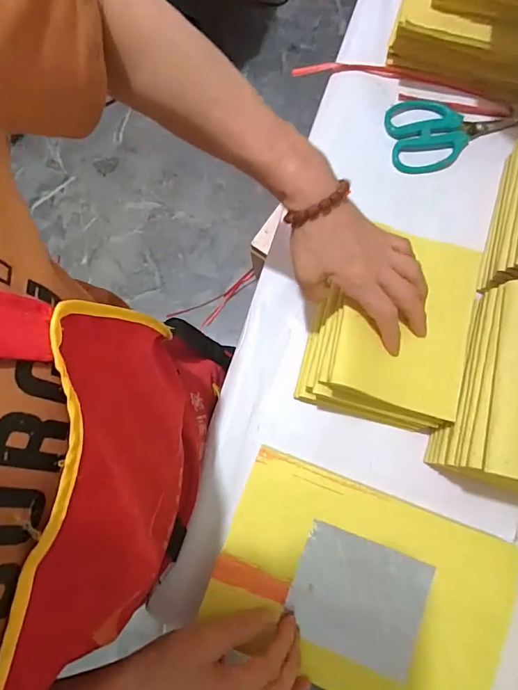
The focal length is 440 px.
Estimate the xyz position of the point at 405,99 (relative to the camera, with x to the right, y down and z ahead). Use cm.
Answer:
(16.6, -27.8, 49.9)

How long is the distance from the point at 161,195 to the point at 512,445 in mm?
1372

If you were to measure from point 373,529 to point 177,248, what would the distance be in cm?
120.6

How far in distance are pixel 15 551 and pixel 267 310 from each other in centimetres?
32.2

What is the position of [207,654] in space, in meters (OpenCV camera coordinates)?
(-0.037, 0.226, 0.322)

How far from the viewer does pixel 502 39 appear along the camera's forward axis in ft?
1.417

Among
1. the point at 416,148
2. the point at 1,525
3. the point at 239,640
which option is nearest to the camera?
the point at 1,525

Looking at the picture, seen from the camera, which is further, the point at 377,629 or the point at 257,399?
the point at 257,399

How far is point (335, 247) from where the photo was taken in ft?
1.097

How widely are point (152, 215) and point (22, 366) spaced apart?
4.507ft

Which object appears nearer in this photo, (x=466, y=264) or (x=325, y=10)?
(x=466, y=264)

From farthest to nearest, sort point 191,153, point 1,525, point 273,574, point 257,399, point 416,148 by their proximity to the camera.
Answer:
point 191,153 > point 416,148 > point 257,399 > point 273,574 > point 1,525

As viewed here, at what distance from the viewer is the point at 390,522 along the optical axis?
1.211 ft

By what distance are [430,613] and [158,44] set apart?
0.472 metres

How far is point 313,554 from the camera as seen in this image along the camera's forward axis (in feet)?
1.204

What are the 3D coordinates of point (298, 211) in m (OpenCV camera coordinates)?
(0.029, -0.098, 0.324)

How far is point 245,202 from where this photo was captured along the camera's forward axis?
57.72 inches

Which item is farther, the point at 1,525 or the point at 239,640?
the point at 239,640

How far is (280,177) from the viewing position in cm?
31.6

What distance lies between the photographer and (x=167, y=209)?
1457 millimetres

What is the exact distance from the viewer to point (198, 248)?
4.673 feet

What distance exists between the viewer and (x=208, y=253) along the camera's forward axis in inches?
55.96

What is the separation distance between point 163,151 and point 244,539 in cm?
148.4
